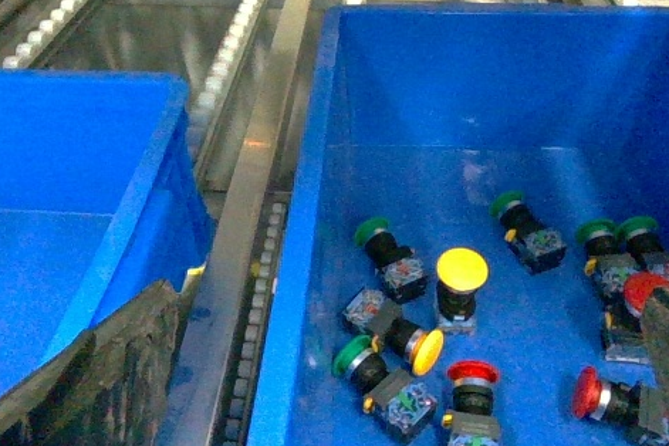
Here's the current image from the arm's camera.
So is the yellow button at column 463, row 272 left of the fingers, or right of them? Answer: right
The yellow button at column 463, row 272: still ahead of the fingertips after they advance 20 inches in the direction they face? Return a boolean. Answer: False
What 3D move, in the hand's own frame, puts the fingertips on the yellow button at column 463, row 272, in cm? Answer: right 8.1, down 22.8 and forward 28.2
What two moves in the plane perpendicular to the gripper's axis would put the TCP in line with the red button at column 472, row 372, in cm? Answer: right 8.1 and down 26.9
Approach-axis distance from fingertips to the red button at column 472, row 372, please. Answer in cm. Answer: 21.4
